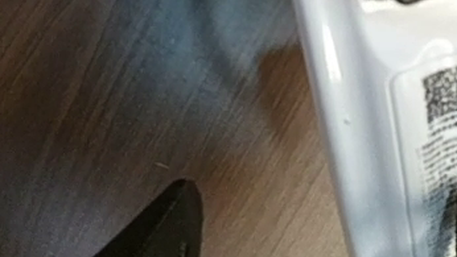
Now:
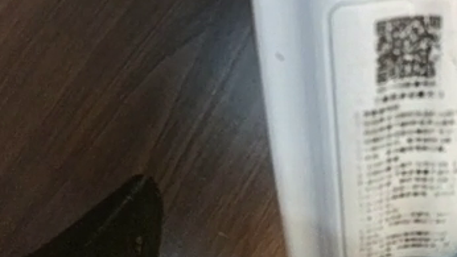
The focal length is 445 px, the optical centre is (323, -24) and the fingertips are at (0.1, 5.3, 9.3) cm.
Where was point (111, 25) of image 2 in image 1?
out of view
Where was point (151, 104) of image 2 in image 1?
[80, 27]
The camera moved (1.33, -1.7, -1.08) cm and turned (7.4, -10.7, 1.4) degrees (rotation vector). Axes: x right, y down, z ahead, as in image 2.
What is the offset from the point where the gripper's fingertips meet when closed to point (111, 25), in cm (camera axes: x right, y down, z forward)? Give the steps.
Match in image 1: out of view, so can't triangulate
Estimated depth: about 26.7 cm
Right of the camera: about -13.8 cm
Down from the camera: about 3.2 cm
Offset = (right, down, depth) - fingertips = (-13.8, 3.2, 26.7) - (0.1, 5.3, 9.3) = (-13.9, -2.1, 17.4) cm
Between the fingers? no
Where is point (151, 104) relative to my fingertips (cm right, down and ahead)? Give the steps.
Match in image 1: (80, 27)
Lens distortion: too large to triangulate
Estimated depth: about 24.7 cm
Right of the camera: about -10.3 cm
Down from the camera: about 7.7 cm
Offset = (right, down, depth) - fingertips = (-10.3, 7.7, 24.7) - (0.1, 5.3, 9.3) = (-10.4, 2.4, 15.4) cm
Between the fingers? no
